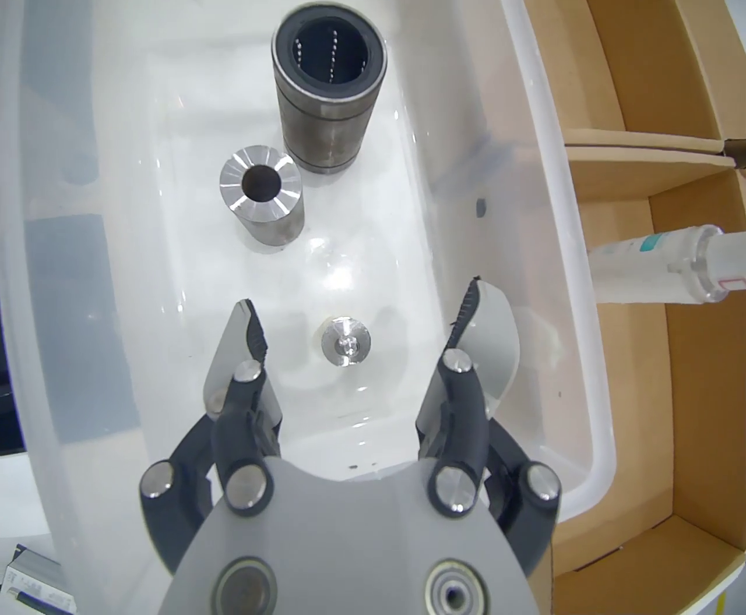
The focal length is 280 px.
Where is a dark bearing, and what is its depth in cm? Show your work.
Location: (330, 110)
Endpoints: (277, 92), (382, 81)
Size in pixels = √((382 − 277)² + (92 − 81)²) = 106 px
True size ≈ 4.8 cm
Distance = focal length × true size ÷ size in pixels = 280 × 4.8 ÷ 106 = 12.7 cm
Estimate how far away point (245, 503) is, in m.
0.053
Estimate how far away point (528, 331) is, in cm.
13.0
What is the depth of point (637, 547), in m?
0.211
